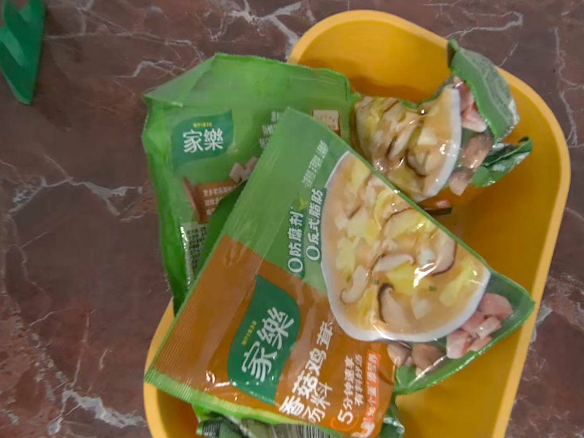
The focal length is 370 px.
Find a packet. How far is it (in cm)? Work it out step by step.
Pixel: (332, 275)
Endpoints: (215, 242), (456, 371)
Apparent span = sqrt((456 - 215)^2 + (371 - 242)^2) = 273 px
Physical span ≈ 13.3 cm
Depth = focal length * physical span / apparent span = 370 * 13.3 / 273 = 18.0 cm
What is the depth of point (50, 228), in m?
0.231
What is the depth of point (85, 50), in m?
0.253
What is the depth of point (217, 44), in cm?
26.5
